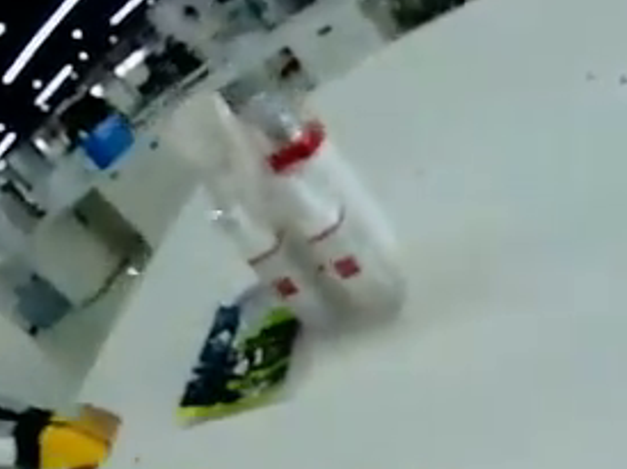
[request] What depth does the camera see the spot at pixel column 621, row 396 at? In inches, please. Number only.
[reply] 7.0
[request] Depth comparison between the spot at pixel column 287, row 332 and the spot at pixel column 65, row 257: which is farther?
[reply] spot at pixel column 65, row 257
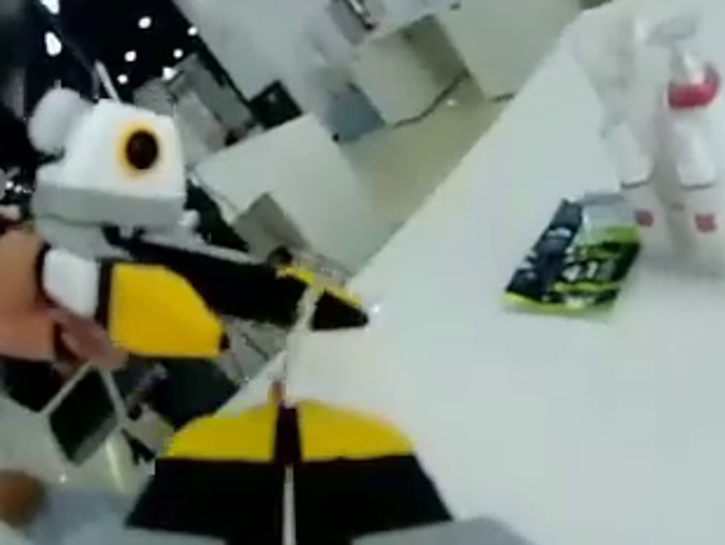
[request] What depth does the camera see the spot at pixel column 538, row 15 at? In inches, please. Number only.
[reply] 90.0
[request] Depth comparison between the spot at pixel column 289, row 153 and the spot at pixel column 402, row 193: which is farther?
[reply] spot at pixel column 402, row 193
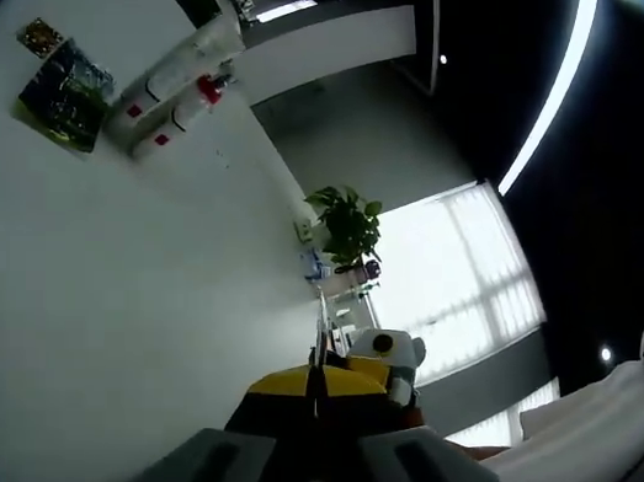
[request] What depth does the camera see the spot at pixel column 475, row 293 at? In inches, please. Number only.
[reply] 85.7
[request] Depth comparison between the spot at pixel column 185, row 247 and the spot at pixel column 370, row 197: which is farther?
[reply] spot at pixel column 370, row 197
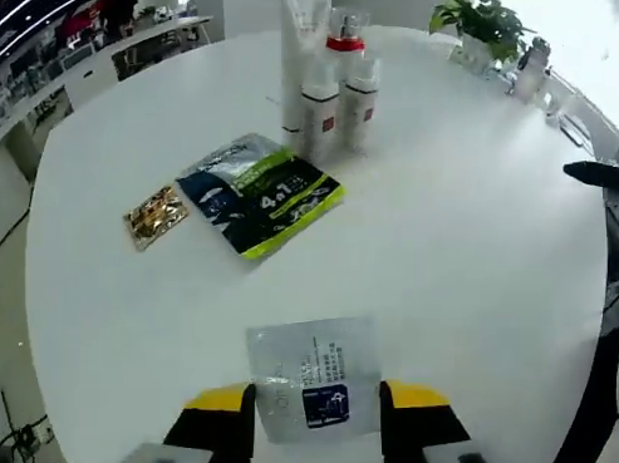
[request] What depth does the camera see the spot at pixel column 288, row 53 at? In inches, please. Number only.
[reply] 7.9
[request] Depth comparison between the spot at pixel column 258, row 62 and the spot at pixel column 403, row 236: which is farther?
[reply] spot at pixel column 258, row 62
